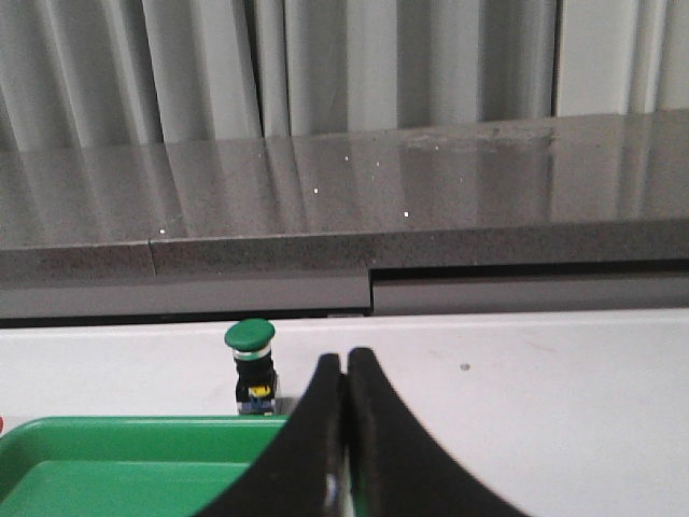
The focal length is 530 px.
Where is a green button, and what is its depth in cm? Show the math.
Position in the image: (250, 334)
Endpoints: (225, 335), (273, 335)
Size in pixels = 273 - 225 = 48 px
Real size ≈ 3.6 cm
Distance from the camera = focal length × real size / size in pixels = 530 × 3.6 / 48 = 39.8 cm
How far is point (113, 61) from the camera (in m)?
1.177
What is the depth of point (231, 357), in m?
0.512
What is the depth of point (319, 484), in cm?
6.7
